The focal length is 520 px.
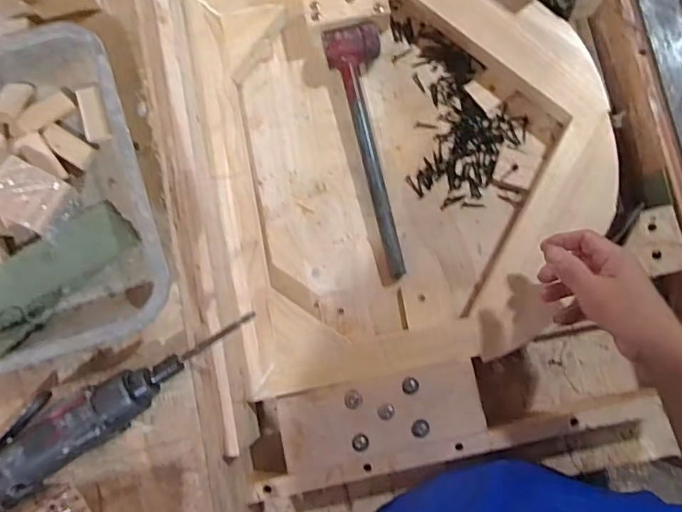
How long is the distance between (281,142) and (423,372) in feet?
1.122

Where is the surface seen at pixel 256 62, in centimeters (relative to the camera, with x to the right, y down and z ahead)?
(-10.8, -25.2, 69.2)

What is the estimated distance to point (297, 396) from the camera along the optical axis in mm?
606

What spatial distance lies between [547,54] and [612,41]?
0.087 meters

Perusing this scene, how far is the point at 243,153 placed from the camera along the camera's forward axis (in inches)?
25.97

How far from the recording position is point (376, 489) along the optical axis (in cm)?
64.5

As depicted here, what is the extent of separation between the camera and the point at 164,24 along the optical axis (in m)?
0.608

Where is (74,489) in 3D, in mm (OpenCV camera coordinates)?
(-245, 216, 503)

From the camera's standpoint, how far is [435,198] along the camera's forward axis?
664 mm

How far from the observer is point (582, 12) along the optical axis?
690 millimetres

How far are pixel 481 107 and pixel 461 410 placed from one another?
0.379 m

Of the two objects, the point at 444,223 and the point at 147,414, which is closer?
the point at 147,414

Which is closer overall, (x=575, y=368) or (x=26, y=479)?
(x=26, y=479)

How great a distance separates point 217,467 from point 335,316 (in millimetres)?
214

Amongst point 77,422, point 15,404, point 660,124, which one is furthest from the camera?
point 660,124

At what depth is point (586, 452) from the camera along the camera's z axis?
62.2 cm

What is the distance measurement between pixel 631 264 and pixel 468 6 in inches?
15.30

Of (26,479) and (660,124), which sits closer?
(26,479)

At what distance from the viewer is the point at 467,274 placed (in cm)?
64.8

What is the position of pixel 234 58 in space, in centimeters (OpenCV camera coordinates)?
(-13.1, -24.7, 66.6)

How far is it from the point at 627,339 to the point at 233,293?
1.382ft

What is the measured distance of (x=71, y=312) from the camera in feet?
1.723

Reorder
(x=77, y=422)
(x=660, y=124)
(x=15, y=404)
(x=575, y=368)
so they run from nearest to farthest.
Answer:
(x=77, y=422), (x=15, y=404), (x=660, y=124), (x=575, y=368)
